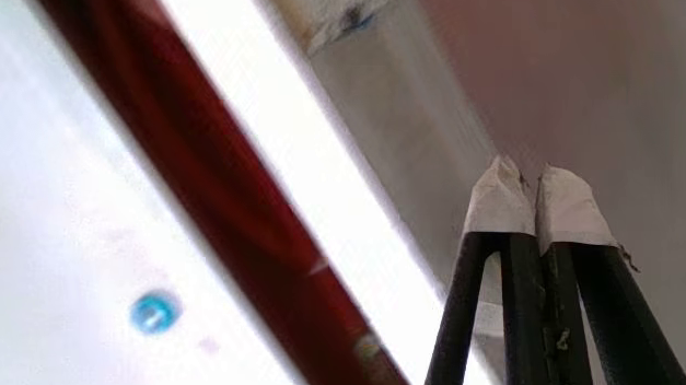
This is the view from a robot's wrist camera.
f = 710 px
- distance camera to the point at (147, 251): 93 cm
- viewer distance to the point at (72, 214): 93 cm
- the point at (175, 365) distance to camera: 98 cm
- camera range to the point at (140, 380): 99 cm
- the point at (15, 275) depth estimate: 97 cm
